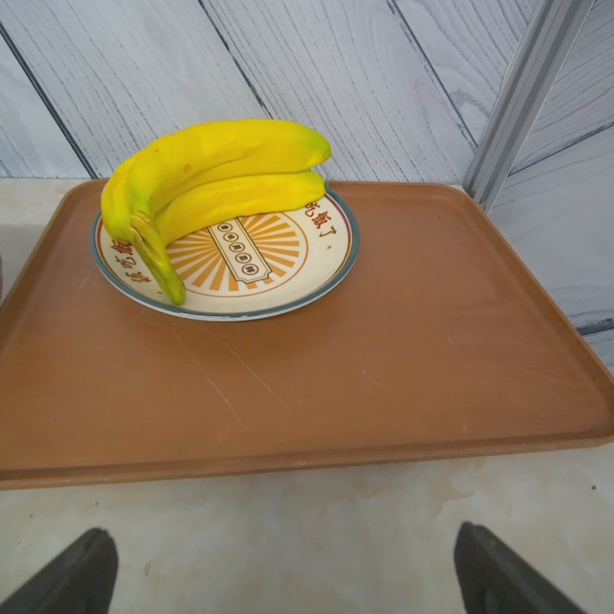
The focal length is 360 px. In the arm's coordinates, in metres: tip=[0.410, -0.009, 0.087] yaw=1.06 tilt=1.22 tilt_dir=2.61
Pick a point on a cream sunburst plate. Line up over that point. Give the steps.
Cream sunburst plate: at (260, 264)
Going straight down, the gripper lands at: (277, 591)
Error right in the image ≈ -0.020 m
Error up in the image ≈ 0.189 m
Image right, in the arm's axes = (cos(yaw), sin(yaw)) = (cos(1.06), sin(1.06)) = (0.489, 0.872)
Image up, in the arm's axes = (-sin(yaw), cos(yaw)) = (-0.872, 0.489)
Move = error right × image right + error up × image up = -0.020 × (0.489, 0.872) + 0.189 × (-0.872, 0.489) = (-0.175, 0.075) m
New position = tip + move = (0.410, -0.009) + (-0.175, 0.075) = (0.235, 0.066) m
Length of the move = √((-0.175)² + 0.075²) = 0.190 m
Lined up before moving (within 0.02 m)? 0.190 ≥ 0.02, so no
